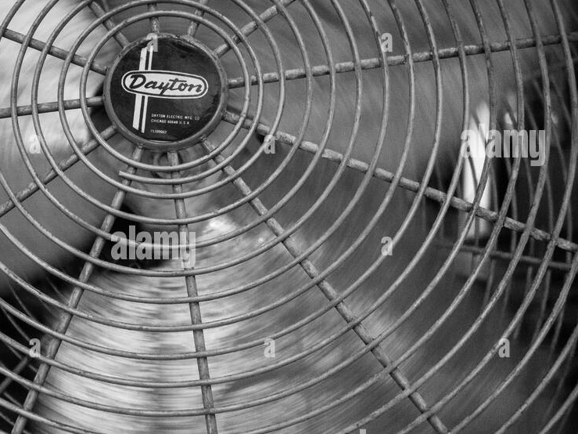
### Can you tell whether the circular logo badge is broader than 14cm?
nope

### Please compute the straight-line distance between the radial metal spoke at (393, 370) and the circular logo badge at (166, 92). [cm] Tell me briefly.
Somewhere around 25.7cm.

